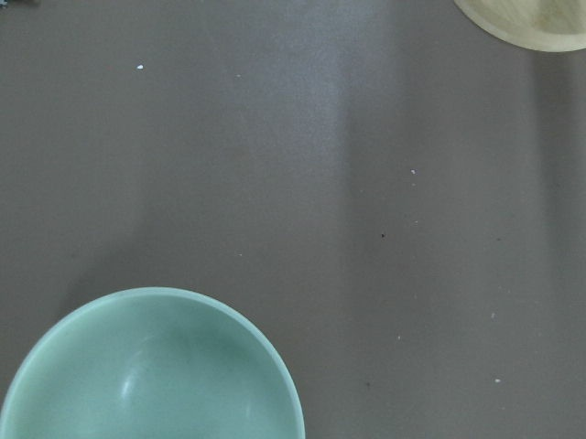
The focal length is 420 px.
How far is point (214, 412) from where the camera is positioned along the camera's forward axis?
23.7cm

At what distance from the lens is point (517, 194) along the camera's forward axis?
26.1cm

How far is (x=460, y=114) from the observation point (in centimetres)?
26.7

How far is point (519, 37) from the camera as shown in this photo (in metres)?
0.270

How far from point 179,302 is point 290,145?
117 mm

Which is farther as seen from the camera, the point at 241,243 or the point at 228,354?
the point at 241,243

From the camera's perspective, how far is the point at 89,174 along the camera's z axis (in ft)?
0.848

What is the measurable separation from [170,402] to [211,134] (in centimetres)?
15.8

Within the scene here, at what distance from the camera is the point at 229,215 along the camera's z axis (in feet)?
0.842

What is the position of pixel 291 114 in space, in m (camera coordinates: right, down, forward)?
(-0.002, -0.065, 0.265)

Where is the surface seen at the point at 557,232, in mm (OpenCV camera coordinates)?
(161, 9, 259)

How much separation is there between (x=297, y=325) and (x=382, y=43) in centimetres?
18.6

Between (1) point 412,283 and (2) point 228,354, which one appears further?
(1) point 412,283

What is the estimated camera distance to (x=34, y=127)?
0.858 feet

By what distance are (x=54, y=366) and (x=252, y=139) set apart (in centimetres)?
16.1

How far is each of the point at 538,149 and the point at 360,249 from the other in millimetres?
130

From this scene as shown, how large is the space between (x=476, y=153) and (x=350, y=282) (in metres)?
0.113

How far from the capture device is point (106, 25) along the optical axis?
0.889 feet

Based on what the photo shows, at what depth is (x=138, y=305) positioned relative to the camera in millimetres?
204

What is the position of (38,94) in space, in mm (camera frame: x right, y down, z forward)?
(-160, -77, 264)

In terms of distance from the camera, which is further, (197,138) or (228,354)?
(197,138)
